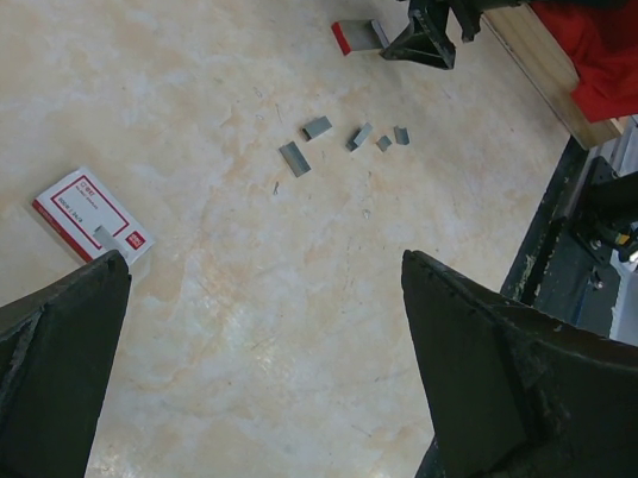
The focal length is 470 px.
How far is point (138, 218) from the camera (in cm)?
31.6
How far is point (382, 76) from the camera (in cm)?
50.7
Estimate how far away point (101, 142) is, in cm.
32.2
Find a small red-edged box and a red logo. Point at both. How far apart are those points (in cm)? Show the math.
Small red-edged box: at (79, 206), depth ≈ 28.6 cm
Red logo: at (136, 239), depth ≈ 29.7 cm
Gap across the image ≈ 3.9 cm
Depth gap = 29.7 - 28.6 = 1.1 cm
Straight-line distance = √(gap across the image² + depth gap²) = √(3.9² + 1.1²) = 4.1 cm
